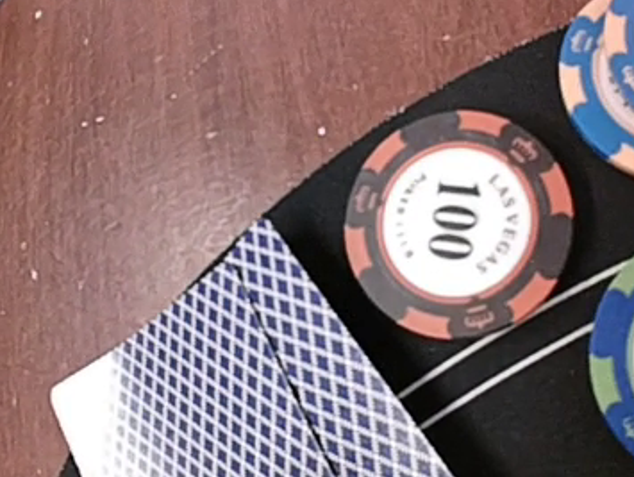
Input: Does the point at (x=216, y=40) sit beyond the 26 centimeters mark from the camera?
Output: No
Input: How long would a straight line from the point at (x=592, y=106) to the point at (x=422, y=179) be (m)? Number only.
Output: 0.033
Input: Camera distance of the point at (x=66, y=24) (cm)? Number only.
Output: 16.8
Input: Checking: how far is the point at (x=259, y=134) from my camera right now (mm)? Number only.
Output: 130
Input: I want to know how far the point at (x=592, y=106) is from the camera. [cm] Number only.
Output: 9.7
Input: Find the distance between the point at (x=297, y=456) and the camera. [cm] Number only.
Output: 10.6
